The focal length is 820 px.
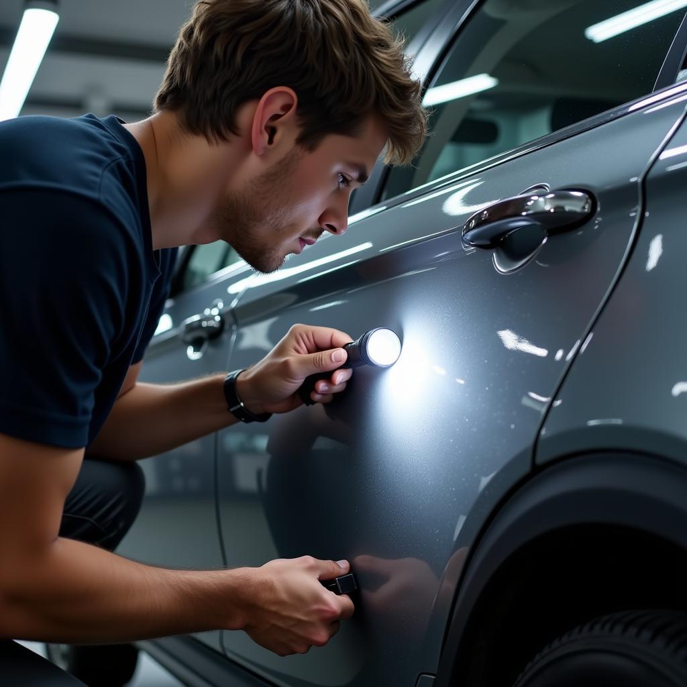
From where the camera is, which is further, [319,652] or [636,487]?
[319,652]

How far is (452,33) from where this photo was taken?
1.41 meters

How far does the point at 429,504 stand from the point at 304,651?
1.05ft

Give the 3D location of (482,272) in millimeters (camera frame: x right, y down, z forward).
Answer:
(158, -81, 930)

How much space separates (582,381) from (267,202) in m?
0.62

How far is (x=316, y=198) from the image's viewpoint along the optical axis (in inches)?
48.1

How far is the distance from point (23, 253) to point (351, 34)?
0.62m

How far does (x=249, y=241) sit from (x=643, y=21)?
2.04ft

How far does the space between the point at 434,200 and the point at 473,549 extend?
0.48m

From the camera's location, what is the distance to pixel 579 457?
2.50ft

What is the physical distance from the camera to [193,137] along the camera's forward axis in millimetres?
1207

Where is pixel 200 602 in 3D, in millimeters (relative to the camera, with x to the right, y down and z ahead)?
(-184, 335, 1057)

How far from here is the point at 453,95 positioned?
1372mm

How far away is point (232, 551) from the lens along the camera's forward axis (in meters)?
1.46

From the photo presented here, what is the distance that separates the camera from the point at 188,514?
167 centimetres

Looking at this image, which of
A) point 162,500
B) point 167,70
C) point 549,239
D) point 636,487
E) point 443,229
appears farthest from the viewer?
point 162,500

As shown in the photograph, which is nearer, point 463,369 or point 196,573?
point 463,369

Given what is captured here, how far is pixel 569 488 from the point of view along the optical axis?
0.76m

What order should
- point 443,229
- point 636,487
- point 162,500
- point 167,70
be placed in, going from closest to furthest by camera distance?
point 636,487, point 443,229, point 167,70, point 162,500

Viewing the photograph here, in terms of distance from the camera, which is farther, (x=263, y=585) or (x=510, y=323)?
(x=263, y=585)

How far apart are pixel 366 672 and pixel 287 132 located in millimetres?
753

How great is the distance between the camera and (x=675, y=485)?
26.2 inches

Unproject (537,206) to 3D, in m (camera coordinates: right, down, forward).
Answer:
(0.20, -0.14, 0.84)
